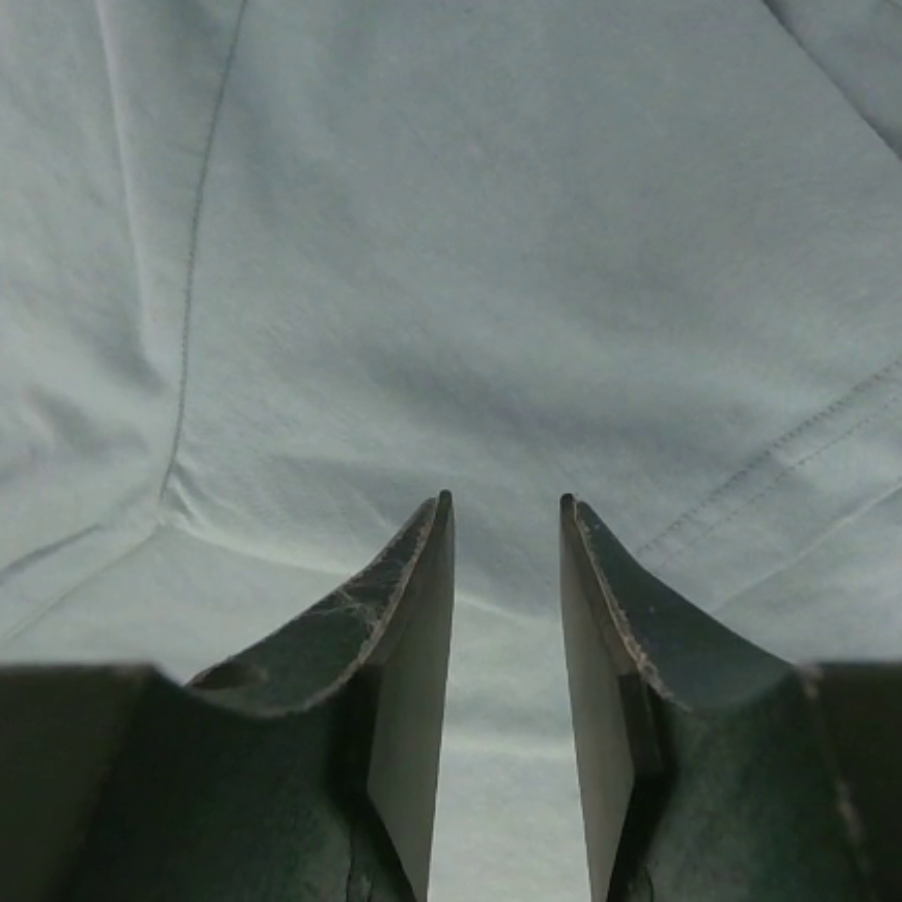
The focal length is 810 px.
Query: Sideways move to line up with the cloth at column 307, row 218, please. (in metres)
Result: left by 0.052
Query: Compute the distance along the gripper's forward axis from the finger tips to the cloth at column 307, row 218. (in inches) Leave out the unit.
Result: 3.7
